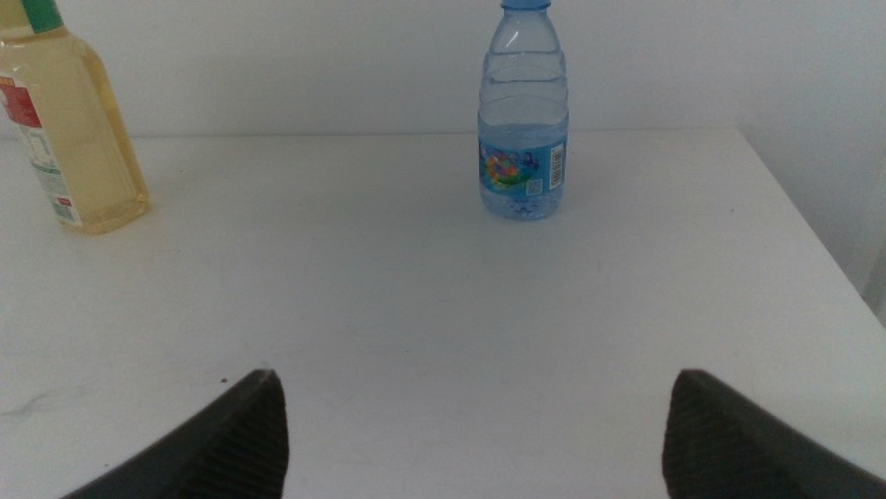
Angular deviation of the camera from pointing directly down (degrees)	58
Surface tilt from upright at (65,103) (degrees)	3
